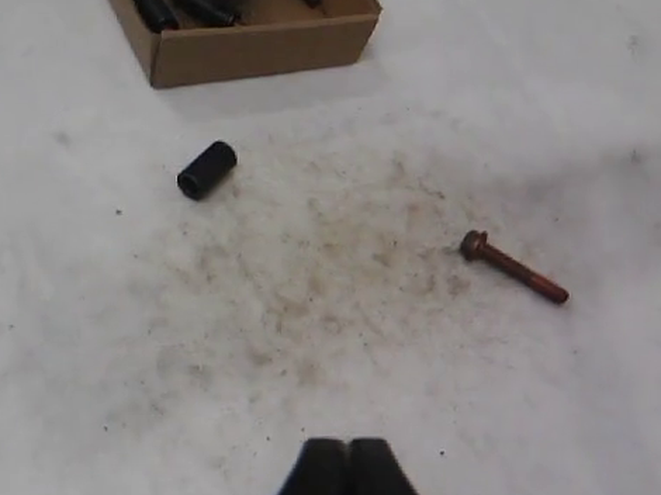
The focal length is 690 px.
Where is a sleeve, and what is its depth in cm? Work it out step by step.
Position in the image: (204, 170)
Edge pixels: (184, 194), (231, 146)
Size in the image = √((231 − 184)² + (194 − 146)²) = 67 px
True size ≈ 4.0 cm
Distance from the camera = focal length × true size / size in the image = 690 × 4.0 / 67 = 41.2 cm
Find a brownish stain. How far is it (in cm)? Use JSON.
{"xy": [331, 258], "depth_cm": 39.9}
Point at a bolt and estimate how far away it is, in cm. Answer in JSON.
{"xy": [515, 266], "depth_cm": 42.8}
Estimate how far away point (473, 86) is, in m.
0.52
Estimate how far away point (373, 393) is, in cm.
36.4
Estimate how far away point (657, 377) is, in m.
0.43
